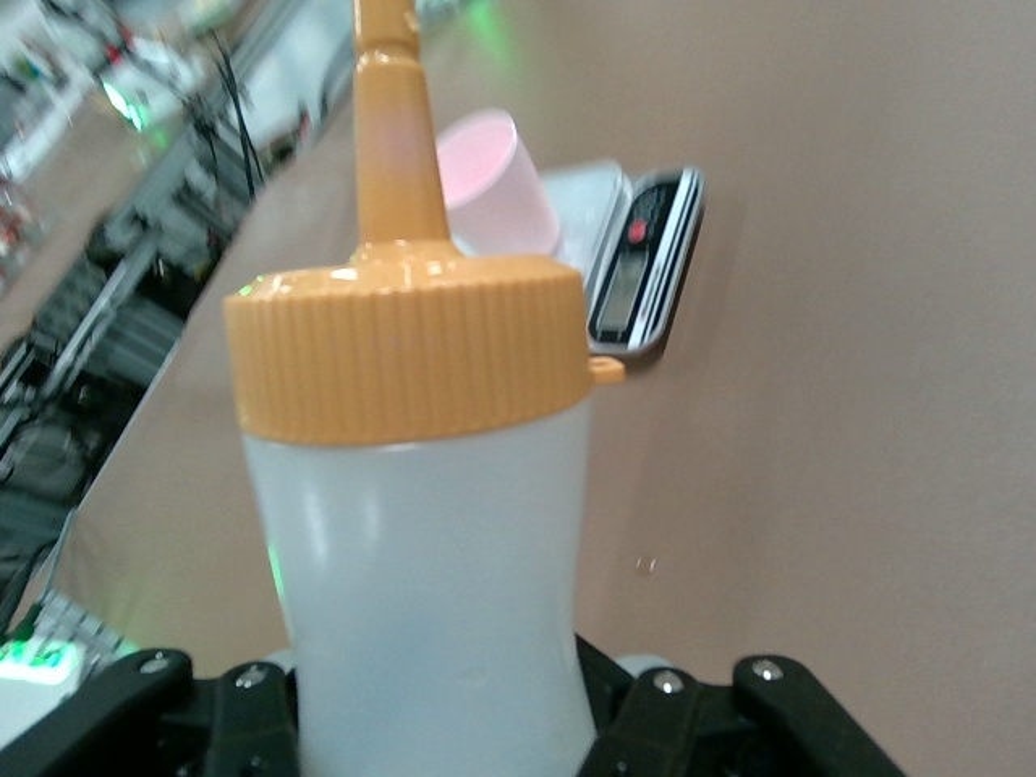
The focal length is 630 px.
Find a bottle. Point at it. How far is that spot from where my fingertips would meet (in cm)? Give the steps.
Where the fingertips would meet: pixel (480, 619), depth ≈ 16.4 cm
Bottle: pixel (415, 379), depth ≈ 8.0 cm
Forward = object depth − fingertip depth = 8.0 − 16.4 = -8.4 cm
Right of the fingertips ≈ -0.3 cm
Down from the fingertips ≈ -6.1 cm
Straight-line distance = √(forward² + right² + down²) = √((-8.4)² + (-0.3)² + (-6.1)²) = 10.4 cm
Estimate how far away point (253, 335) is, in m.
0.083
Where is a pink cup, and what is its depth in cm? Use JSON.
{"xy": [497, 206], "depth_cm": 38.0}
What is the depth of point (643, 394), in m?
0.386
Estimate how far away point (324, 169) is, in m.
0.806
